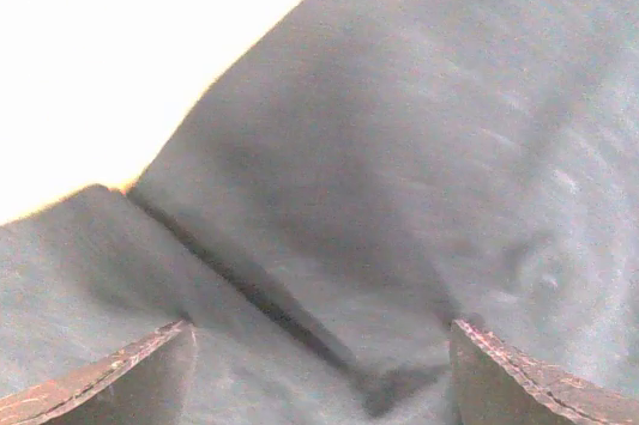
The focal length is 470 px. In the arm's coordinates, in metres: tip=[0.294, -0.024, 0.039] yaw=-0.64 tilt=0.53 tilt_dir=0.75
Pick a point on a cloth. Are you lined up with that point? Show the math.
Cloth: at (502, 147)
Going straight down, the gripper lands at: (317, 300)
Gap right in the image: about 0.064 m
Gap up in the image: about 0.054 m
Image right, in the arm's axes = (cos(yaw), sin(yaw)) = (cos(-0.64), sin(-0.64)) = (0.802, -0.597)
Image up, in the arm's axes = (-sin(yaw), cos(yaw)) = (0.597, 0.802)
Move = gap right * image right + gap up * image up = 0.064 * (0.802, -0.597) + 0.054 * (0.597, 0.802) = (0.084, 0.005) m
Goal = tip + move = (0.294, -0.024) + (0.084, 0.005) = (0.378, -0.019) m
Length of the move = sqrt(0.084^2 + 0.005^2) = 0.084 m
Lined up (within 0.02 m)? 0.084 >= 0.02, so no
